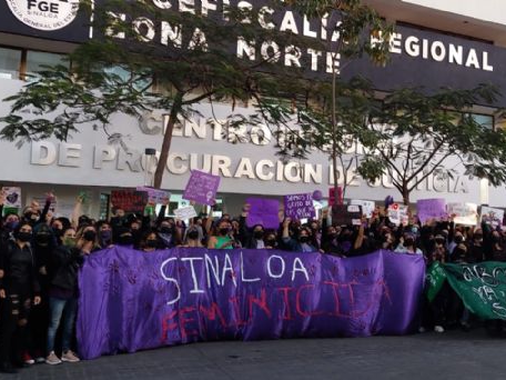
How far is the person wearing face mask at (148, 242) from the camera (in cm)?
860.9
